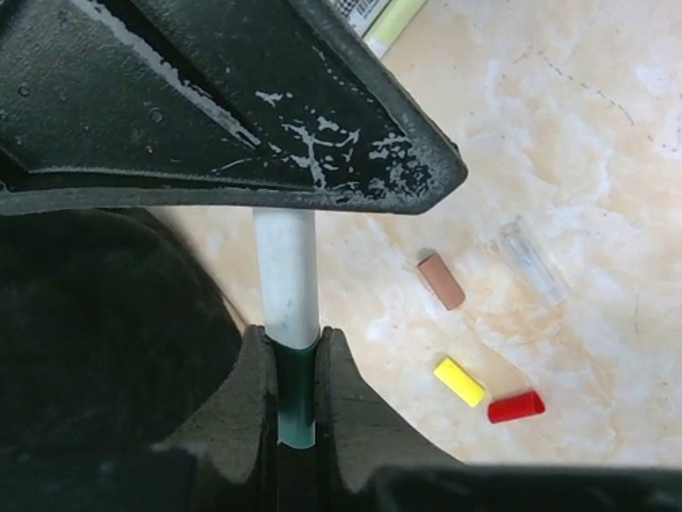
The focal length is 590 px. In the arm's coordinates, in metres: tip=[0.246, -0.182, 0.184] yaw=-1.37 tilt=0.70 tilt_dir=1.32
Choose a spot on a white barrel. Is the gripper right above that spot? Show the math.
White barrel: at (285, 277)
Spot straight below the gripper: (535, 145)
Error right in the image ≈ 0.007 m (as if seen from straight overhead; perspective puts the point's pixel left of the landing spot)
Error up in the image ≈ 0.031 m (as if seen from straight overhead; perspective puts the point's pixel below the landing spot)
Image right, in the arm's axes = (cos(yaw), sin(yaw)) = (cos(-1.37), sin(-1.37)) = (0.199, -0.980)
Image up, in the arm's axes = (-sin(yaw), cos(yaw)) = (0.980, 0.199)
Move = error right * image right + error up * image up = 0.007 * (0.199, -0.980) + 0.031 * (0.980, 0.199) = (0.032, -0.001) m
New position = tip + move = (0.246, -0.182) + (0.032, -0.001) = (0.278, -0.183) m
Distance to move = sqrt(0.032^2 + (-0.001)^2) = 0.032 m
Lined up (within 0.02 m)? 0.032 >= 0.02, so no
